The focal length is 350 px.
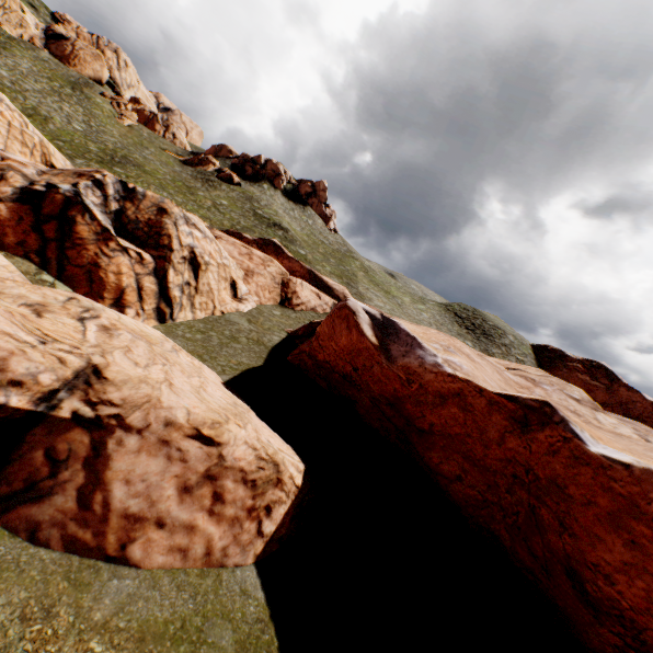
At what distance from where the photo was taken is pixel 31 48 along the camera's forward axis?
59.4m

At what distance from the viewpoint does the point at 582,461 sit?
10.8 metres

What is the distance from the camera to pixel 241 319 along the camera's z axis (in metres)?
24.9

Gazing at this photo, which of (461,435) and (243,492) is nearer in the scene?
(243,492)

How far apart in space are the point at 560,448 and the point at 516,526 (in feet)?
13.9

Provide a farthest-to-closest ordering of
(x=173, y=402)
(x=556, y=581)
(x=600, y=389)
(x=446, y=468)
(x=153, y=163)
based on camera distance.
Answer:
(x=153, y=163), (x=600, y=389), (x=446, y=468), (x=556, y=581), (x=173, y=402)

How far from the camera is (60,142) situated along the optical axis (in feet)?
132

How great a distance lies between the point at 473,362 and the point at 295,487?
37.6ft

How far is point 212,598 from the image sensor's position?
8.92 m

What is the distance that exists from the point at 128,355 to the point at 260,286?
18.4 m

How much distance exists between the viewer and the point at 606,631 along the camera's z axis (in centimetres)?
1077

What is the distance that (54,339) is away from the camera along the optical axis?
34.6 feet

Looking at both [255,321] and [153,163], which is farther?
[153,163]

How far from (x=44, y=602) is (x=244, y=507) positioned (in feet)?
15.4

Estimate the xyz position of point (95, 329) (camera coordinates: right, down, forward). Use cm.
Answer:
(-773, 10, 1200)

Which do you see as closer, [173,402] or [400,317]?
[173,402]

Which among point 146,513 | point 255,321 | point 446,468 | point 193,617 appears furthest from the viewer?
point 255,321

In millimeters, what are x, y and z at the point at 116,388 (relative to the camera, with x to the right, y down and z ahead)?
(-6153, 1826, 10447)

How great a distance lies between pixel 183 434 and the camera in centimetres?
1069

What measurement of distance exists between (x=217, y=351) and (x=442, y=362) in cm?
1209

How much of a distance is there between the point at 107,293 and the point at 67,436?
10496 millimetres

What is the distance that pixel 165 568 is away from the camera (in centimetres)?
914

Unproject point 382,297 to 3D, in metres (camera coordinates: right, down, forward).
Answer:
(7.95, -4.04, 48.83)
